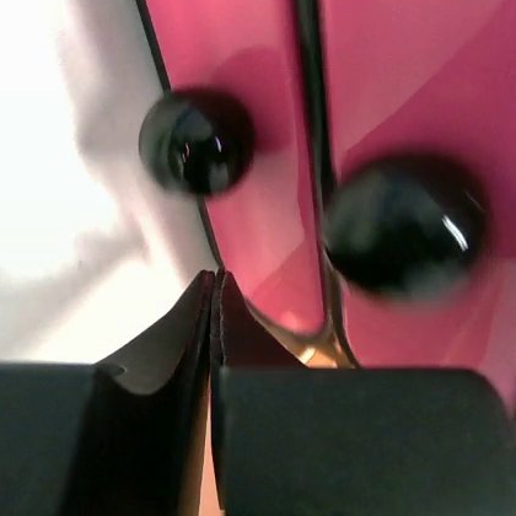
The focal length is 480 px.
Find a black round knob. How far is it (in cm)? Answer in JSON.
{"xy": [198, 132], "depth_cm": 11.8}
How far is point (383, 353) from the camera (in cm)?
14.8
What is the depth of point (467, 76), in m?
0.081
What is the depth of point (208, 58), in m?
0.123
